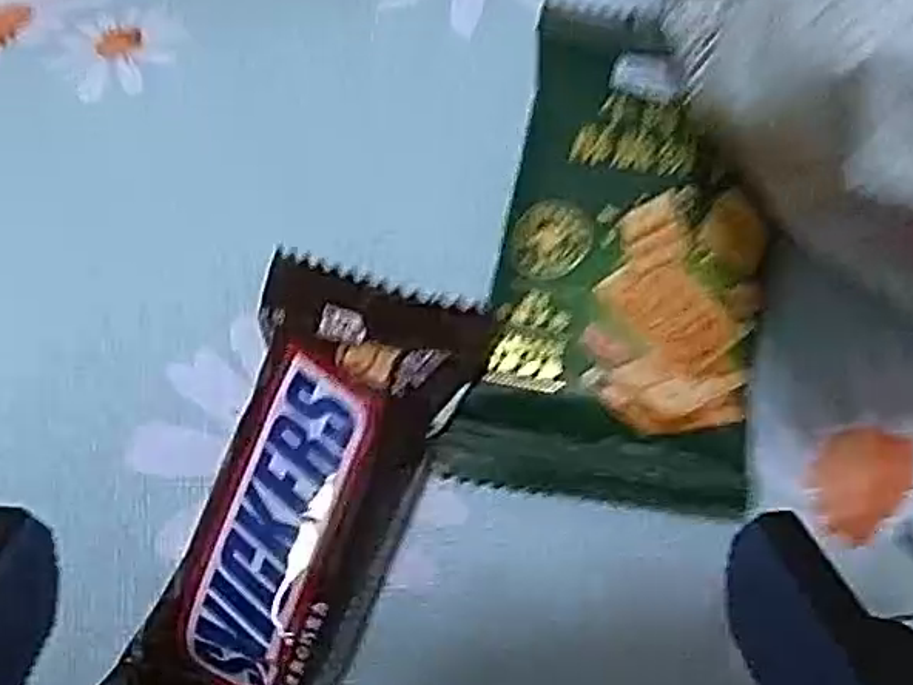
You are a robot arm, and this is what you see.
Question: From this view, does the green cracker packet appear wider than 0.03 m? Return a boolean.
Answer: true

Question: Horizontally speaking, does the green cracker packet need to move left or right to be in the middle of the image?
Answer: left

